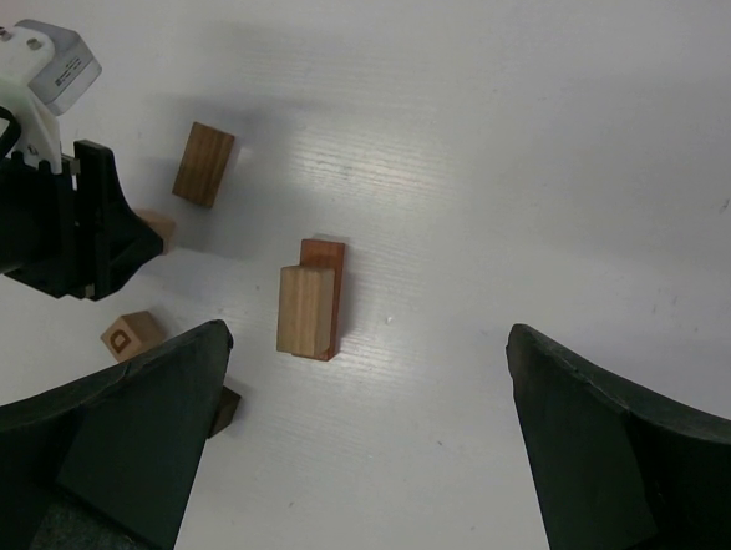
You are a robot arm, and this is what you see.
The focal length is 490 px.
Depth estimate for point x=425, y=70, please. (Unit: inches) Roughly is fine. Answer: About 14 inches.
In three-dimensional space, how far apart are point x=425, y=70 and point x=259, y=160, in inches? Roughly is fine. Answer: About 6 inches.
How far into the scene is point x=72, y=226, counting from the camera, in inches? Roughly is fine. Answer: About 11 inches.
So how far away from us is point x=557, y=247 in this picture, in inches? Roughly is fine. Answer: About 13 inches.
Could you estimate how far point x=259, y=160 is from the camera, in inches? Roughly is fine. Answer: About 15 inches.
